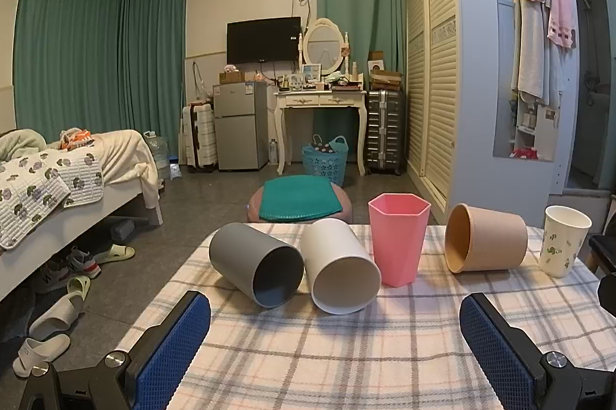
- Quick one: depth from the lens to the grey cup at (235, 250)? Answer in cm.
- 31.3 centimetres
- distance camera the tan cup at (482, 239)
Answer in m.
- 0.322 metres
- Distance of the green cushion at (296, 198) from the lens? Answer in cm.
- 74.1 centimetres
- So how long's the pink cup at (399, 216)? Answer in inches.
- 4.3 inches
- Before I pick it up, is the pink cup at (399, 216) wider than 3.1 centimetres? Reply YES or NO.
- YES
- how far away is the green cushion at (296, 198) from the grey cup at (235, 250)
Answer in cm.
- 43.4 centimetres
